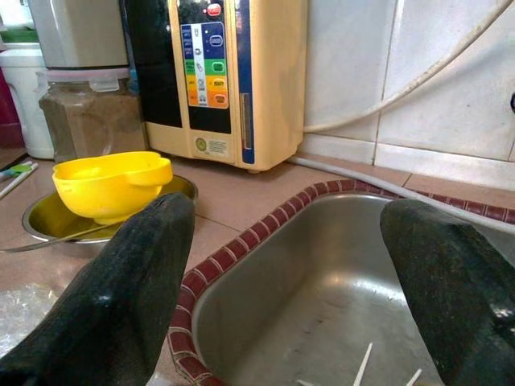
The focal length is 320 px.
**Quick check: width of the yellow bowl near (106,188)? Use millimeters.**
102

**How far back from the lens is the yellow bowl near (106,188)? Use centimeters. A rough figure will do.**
29

